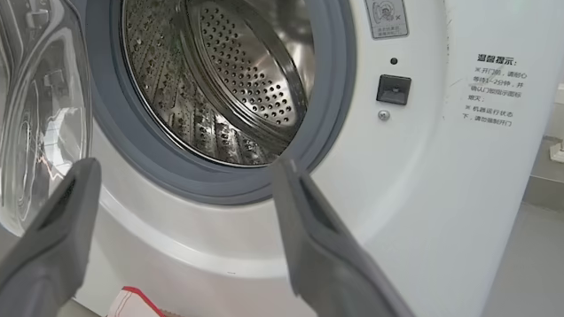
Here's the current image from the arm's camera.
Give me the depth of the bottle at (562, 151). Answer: not in the image
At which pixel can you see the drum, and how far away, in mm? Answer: (226, 50), 746 millimeters
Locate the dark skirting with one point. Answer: can't see any dark skirting
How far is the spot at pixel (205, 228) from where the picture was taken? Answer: 505 millimeters
